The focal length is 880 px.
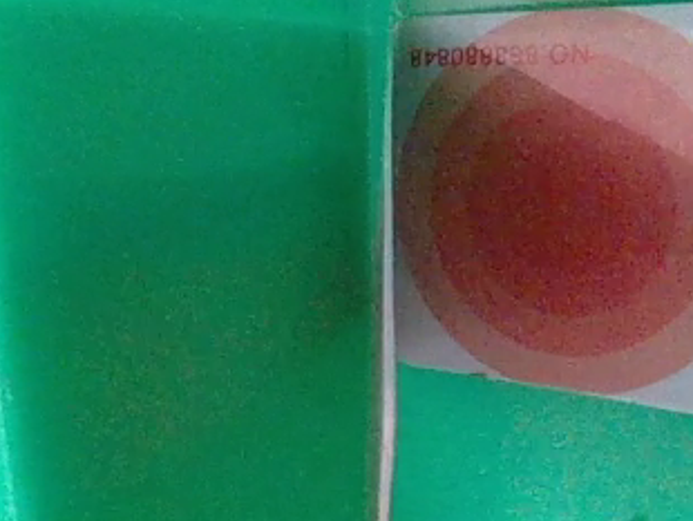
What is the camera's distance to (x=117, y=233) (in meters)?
0.103

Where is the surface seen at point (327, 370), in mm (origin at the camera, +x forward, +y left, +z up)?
(141, 3, -18)

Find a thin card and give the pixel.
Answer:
[387,374]

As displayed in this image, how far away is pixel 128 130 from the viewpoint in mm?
103

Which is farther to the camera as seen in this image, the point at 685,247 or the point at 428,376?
the point at 428,376

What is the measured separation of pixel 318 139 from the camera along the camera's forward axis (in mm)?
133

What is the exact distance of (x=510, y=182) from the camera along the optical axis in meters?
0.129

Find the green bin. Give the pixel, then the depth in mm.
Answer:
[150, 256], 107 mm

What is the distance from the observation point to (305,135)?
5.12 inches

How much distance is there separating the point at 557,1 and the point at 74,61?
0.215ft

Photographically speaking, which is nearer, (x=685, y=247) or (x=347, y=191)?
(x=685, y=247)

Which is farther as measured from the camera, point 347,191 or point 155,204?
point 347,191

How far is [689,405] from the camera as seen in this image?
121 millimetres

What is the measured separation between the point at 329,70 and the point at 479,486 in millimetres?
73

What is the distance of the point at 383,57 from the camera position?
0.451 feet

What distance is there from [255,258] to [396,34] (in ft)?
0.133

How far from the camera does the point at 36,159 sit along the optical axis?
3.66 inches

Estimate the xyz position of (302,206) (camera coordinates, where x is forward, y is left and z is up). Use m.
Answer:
(0.131, 0.006, 0.008)
